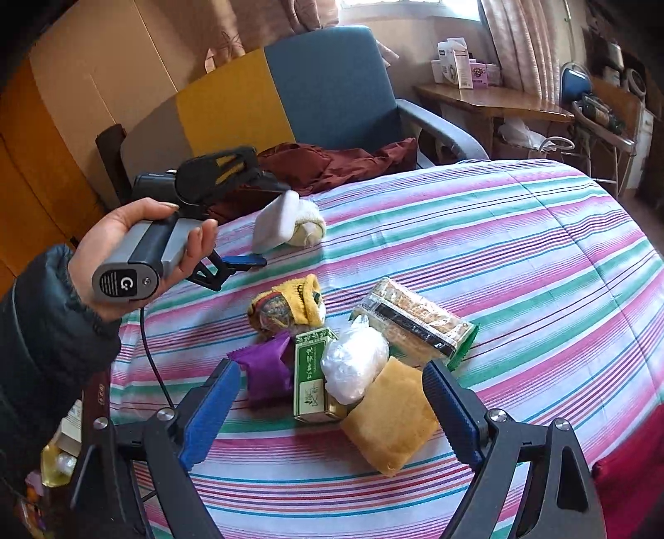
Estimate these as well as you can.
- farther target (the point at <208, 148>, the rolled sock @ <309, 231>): The point at <208, 148>
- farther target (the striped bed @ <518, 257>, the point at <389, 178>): The point at <389, 178>
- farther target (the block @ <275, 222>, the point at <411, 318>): The block @ <275, 222>
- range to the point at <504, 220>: 26.3 cm
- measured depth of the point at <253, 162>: 23.0 cm
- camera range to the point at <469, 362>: 18.3 cm
